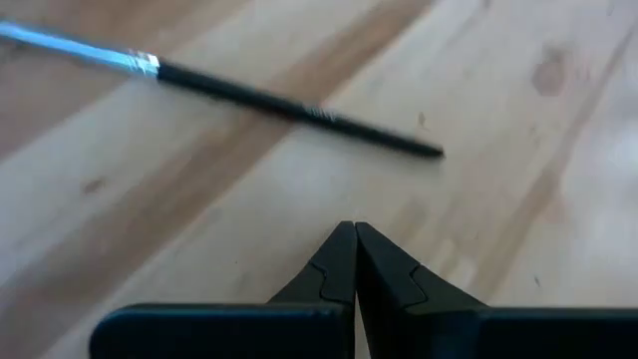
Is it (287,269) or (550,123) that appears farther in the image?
(550,123)

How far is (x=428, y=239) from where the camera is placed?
11.1cm

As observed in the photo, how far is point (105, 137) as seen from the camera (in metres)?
0.085

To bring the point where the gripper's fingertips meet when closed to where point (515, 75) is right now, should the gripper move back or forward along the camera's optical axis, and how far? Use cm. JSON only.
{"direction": "forward", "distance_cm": 2.8}

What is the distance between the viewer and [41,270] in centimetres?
7.6

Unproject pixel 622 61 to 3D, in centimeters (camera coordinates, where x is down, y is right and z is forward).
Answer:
(-6.1, 15.2, 16.2)

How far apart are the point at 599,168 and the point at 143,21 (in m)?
0.188

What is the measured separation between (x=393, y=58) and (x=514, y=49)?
63 millimetres

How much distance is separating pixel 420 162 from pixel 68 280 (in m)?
0.109

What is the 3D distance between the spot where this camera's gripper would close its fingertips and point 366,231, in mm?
18

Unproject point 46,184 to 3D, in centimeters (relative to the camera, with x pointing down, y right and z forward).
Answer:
(0.1, -6.8, 7.9)

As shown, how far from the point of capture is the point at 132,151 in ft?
0.284

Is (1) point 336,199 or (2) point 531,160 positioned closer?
(1) point 336,199

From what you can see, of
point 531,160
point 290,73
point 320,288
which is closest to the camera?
point 320,288

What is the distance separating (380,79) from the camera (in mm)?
116

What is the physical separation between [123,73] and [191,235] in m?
0.049

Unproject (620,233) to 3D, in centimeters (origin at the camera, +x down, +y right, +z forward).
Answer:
(2.3, 13.2, 14.0)

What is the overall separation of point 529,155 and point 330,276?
11.1 centimetres

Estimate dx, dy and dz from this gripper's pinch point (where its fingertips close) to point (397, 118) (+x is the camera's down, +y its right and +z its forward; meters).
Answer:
(-0.042, 0.017, 0.006)

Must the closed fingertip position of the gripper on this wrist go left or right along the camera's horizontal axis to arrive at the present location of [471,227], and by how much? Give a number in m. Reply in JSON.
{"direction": "right", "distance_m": 0.045}

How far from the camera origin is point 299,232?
0.098m

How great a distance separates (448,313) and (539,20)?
167mm

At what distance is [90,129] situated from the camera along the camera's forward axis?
3.31 inches

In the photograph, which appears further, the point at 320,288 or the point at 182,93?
the point at 182,93

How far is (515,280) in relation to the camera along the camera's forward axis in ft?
0.392

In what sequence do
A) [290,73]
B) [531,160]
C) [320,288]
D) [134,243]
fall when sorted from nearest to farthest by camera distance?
[320,288] → [134,243] → [290,73] → [531,160]

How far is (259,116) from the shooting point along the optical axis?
10.0 cm
